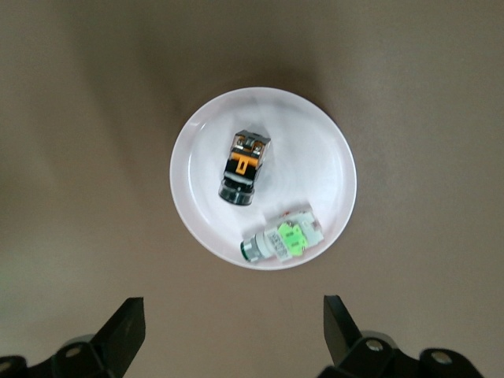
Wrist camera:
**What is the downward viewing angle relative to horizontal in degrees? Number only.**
68

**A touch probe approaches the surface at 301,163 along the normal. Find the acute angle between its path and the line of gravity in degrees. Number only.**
3

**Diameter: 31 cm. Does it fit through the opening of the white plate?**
Nope

